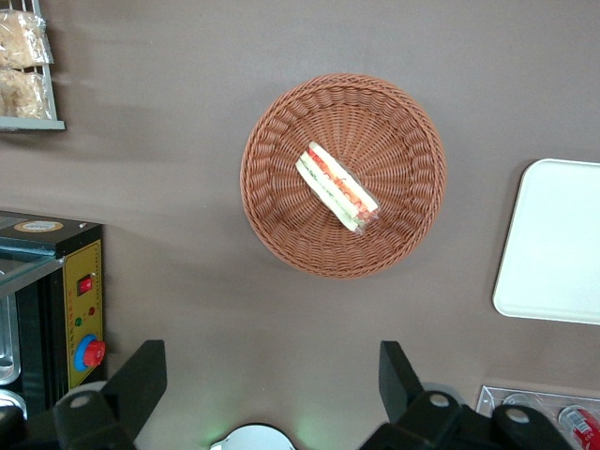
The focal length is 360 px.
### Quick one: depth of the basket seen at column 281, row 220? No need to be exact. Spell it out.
Fifty-eight centimetres

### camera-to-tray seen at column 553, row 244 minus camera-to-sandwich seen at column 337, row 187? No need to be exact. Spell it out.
Ten centimetres

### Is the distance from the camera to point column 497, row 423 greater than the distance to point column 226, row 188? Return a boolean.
False

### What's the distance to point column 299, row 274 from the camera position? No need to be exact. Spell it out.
Sixty-two centimetres

